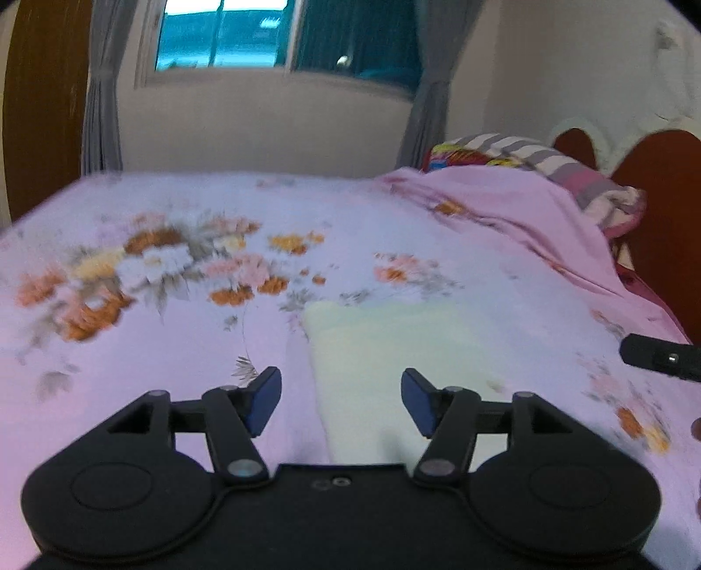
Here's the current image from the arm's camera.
**Question:** Distance, the pink blanket seen at (x=526, y=219) to the spot at pixel (x=302, y=120)? Give it in metres.
**Answer:** The direct distance between the pink blanket seen at (x=526, y=219) and the spot at pixel (x=302, y=120) works out to 1.355 m.

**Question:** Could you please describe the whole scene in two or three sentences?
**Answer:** A black gripper is held over a bed covered with a pale pink, flower-patterned sheet, with a pale cream cloth lying on it. Bunched pink fabric and a striped item rest near the brown headboard on the right. Behind the bed is a light-coloured wall with a window and grey curtains.

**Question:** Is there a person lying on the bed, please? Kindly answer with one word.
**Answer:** No

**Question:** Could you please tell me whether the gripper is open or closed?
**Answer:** The gripper is open.

